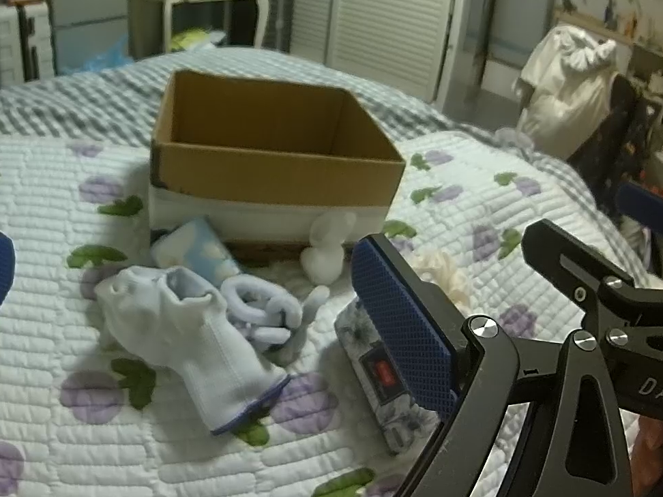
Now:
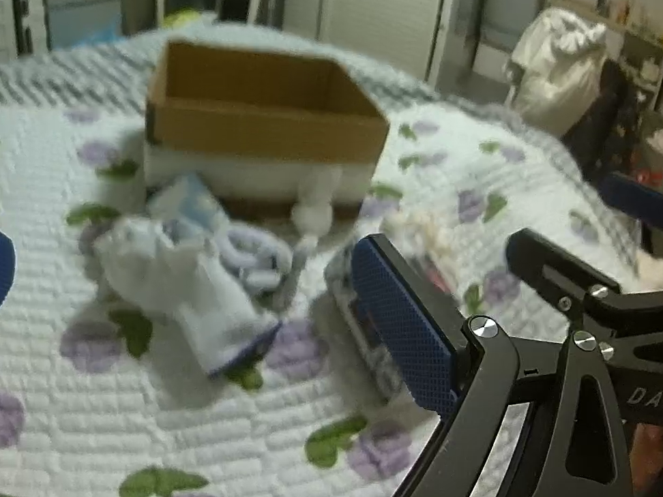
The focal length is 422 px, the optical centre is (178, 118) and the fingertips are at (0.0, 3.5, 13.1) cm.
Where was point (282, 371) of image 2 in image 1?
[289, 426]
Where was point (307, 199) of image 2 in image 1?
[318, 242]
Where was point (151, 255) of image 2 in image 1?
[154, 311]
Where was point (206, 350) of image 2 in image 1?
[211, 409]
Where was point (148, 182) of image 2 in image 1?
[153, 225]
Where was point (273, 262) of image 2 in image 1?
[283, 318]
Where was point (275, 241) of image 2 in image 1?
[286, 295]
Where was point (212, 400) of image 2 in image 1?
[216, 455]
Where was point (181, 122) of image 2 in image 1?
[187, 163]
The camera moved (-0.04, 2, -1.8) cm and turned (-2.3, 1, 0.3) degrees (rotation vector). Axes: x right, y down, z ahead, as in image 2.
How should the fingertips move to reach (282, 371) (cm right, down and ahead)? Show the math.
In image 1: (289, 426)
Lens distortion: too large to triangulate
Depth ≈ 23.5 cm
Right of the camera ≈ 6.8 cm
Down from the camera ≈ 16.6 cm
Offset = (right, down, depth) - fingertips = (6.8, 16.6, 23.5) - (0.0, 3.5, 13.1) = (6.8, 13.1, 10.4) cm
Between the fingers? no
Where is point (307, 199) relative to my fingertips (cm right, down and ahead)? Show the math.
In image 1: (318, 242)
Lens distortion: too large to triangulate
Depth ≈ 35.4 cm
Right of the camera ≈ 11.3 cm
Down from the camera ≈ 7.1 cm
Offset = (right, down, depth) - fingertips = (11.3, 7.1, 35.4) - (0.0, 3.5, 13.1) = (11.3, 3.6, 22.3) cm
Between the fingers? no
